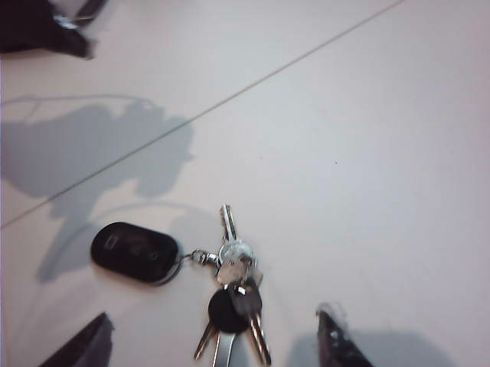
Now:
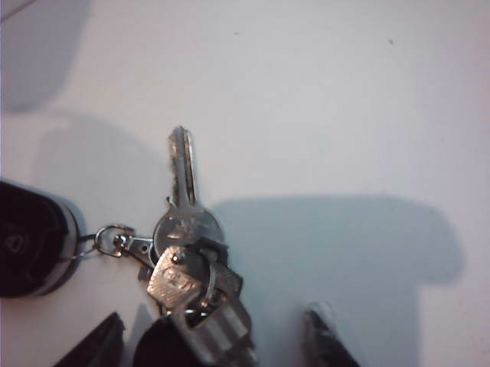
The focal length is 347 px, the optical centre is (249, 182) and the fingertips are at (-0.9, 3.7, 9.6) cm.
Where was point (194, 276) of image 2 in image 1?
[239, 271]
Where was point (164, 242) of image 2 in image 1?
[224, 256]
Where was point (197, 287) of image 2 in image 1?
[240, 276]
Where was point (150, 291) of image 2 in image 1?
[218, 277]
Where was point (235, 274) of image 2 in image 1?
[259, 271]
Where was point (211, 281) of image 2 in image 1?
[246, 273]
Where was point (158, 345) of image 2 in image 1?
[221, 300]
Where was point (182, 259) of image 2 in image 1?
[233, 263]
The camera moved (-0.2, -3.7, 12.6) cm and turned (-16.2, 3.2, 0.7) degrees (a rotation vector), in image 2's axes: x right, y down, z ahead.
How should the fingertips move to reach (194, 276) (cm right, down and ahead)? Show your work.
Match in image 1: (239, 271)
Lens distortion: small
Corrected for the turn = (239, 271) rotated by (16.2, -3.2, -0.7) degrees = (221, 171)
Shift in y = 171 - 276 = -105 px
Pixels from centre = 171 - 182 = -11 px
Depth = (focal length * move down - pixels from centre * move ahead) / shift = (347 * (-3.7) - (-11) * 12.6) / (-105) = (-1283.9 - (-138.6)) / (-105) = -1145.3 / (-105) = 10.9 cm
Right of the camera = (x - centre x) * depth / focal length = (194 - 249) * 10.9 / 347 = -1.7 cm
Down from the camera = (y - centre y) * depth / focal length = (276 - 182) * 10.9 / 347 = 3.0 cm
From the fingertips = (right, down, depth) - fingertips = (-1.7, 3.0, 10.9) - (-0.9, 3.7, 9.6) = (-0.8, -0.7, 1.3) cm
Between the fingers? no
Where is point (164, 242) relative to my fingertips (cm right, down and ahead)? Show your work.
Match in image 1: (224, 256)
Lens distortion: small
Corrected for the turn = (224, 256) rotated by (16.2, -3.2, -0.7) degrees = (205, 157)
Shift in y = 157 - 242 = -85 px
Pixels from centre = 157 - 182 = -25 px
Depth = (focal length * move down - pixels from centre * move ahead) / shift = (347 * (-3.7) - (-25) * 12.6) / (-85) = (-1283.9 - (-315)) / (-85) = -968.9 / (-85) = 11.4 cm
Right of the camera = (x - centre x) * depth / focal length = (164 - 249) * 11.4 / 347 = -2.8 cm
Down from the camera = (y - centre y) * depth / focal length = (242 - 182) * 11.4 / 347 = 2.0 cm
From the fingertips = (right, down, depth) - fingertips = (-2.8, 2.0, 11.4) - (-0.9, 3.7, 9.6) = (-1.9, -1.7, 1.8) cm
Between the fingers? no
